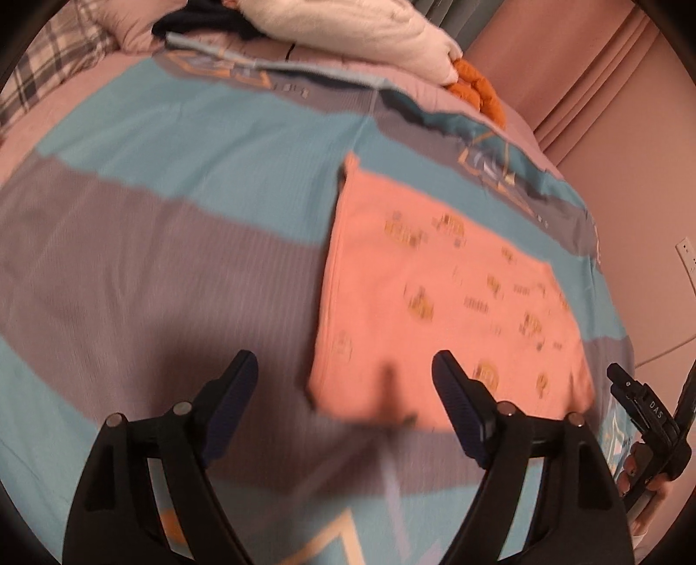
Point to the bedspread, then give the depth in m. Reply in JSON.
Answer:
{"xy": [182, 183], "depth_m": 0.180}

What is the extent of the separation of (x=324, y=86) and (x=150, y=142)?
1.084 ft

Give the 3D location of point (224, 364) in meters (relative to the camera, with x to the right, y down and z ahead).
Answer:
(-0.070, 0.045, 0.134)

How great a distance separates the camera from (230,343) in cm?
14.2

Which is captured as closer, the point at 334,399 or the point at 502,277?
the point at 334,399

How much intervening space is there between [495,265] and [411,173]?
0.158 metres

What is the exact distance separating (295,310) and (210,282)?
5.9cm

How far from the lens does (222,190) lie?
19.2 cm

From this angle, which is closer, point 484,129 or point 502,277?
point 502,277

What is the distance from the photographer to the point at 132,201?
15.3 centimetres

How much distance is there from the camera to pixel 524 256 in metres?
0.325

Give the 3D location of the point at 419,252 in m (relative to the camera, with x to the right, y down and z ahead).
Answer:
(0.061, -0.028, 0.222)

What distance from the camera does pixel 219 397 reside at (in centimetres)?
7.5

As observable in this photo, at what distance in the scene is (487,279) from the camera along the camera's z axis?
9.82 inches

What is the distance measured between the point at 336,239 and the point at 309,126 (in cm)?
18.3

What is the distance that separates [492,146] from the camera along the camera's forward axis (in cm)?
46.3

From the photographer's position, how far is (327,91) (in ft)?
1.226

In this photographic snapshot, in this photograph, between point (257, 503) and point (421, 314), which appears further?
point (421, 314)
